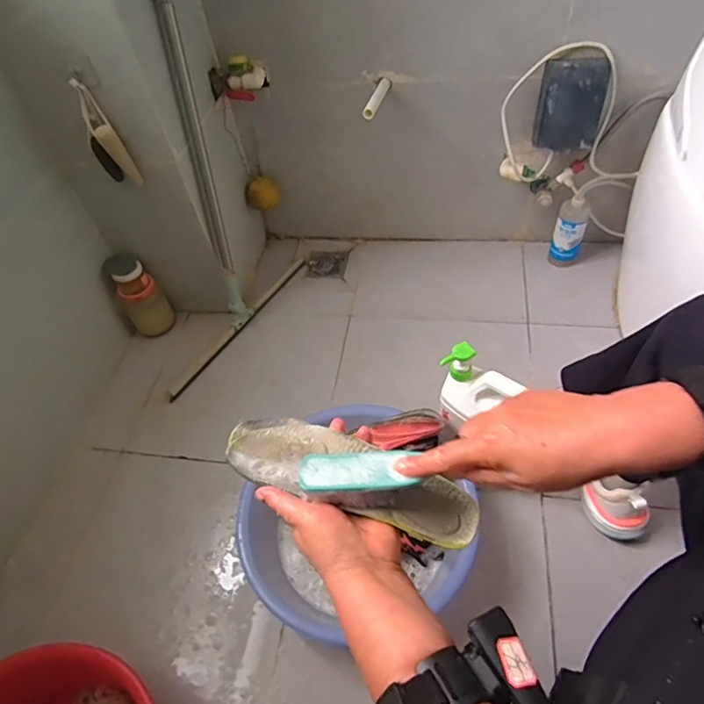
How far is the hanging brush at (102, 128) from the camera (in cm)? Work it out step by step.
Edge pixels: (71, 76), (139, 184)
Physical size across the view ≈ 21.9 cm
Apparent size = √((139 - 71)² + (184 - 76)²) = 128 px
Focal length ≈ 500 px
Depth = focal length × physical size / apparent size = 500 × 21.9 / 128 = 85.5 cm
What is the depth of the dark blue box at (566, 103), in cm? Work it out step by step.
Edge pixels: (580, 53), (561, 152)
Physical size across the view ≈ 19.3 cm
Apparent size = √((580 - 561)² + (152 - 53)²) = 101 px
Depth = focal length × physical size / apparent size = 500 × 19.3 / 101 = 95.5 cm
